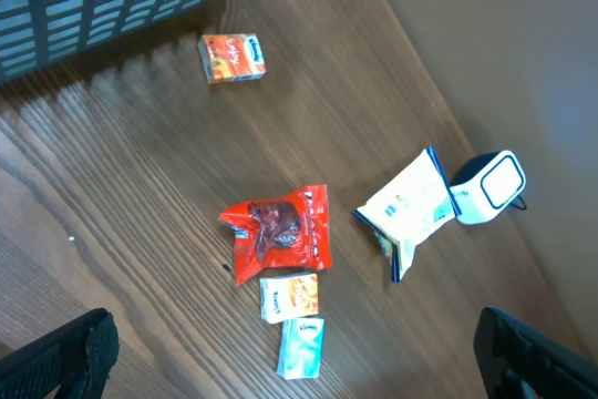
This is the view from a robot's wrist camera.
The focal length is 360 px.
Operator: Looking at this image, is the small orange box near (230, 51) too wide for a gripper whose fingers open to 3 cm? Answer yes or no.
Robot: yes
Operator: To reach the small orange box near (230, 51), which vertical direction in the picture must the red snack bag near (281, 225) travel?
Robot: up
